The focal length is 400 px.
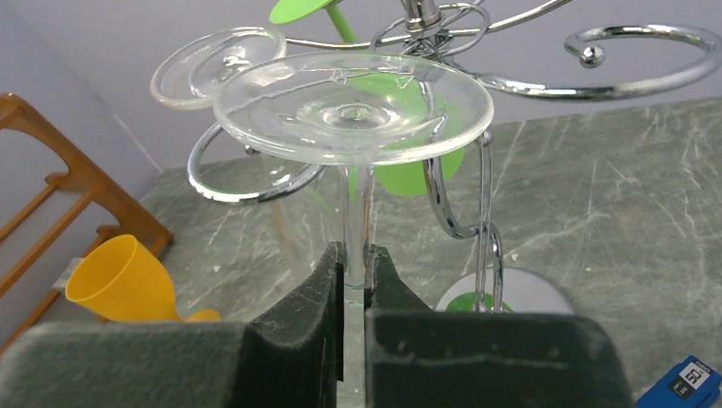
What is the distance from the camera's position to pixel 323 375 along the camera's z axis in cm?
8.4

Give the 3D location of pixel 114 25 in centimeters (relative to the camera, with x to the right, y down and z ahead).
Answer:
(-41.1, -29.9, 68.3)

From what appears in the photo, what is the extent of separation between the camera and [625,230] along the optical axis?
42.4cm

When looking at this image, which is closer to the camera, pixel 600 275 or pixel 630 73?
pixel 600 275

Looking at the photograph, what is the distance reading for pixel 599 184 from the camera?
1.561ft

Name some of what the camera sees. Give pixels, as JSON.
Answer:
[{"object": "inverted wine glass", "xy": [353, 109]}, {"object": "wine glass rack", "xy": [633, 31]}, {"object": "clear glass", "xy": [215, 63]}]

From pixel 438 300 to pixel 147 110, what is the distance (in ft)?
2.314

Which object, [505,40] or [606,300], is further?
[505,40]

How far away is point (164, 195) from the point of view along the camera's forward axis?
2.776 feet

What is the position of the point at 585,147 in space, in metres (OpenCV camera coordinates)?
(0.302, -0.076, 0.524)

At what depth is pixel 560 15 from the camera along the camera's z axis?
48.9 cm

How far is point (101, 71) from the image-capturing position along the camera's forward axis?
2.538 ft

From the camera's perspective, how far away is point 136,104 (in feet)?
2.694

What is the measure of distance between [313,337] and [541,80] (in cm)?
58.8

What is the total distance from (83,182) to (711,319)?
791 mm

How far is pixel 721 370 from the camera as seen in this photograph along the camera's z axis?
31.0cm

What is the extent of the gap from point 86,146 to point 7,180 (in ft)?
0.479

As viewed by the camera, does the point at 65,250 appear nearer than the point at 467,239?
No
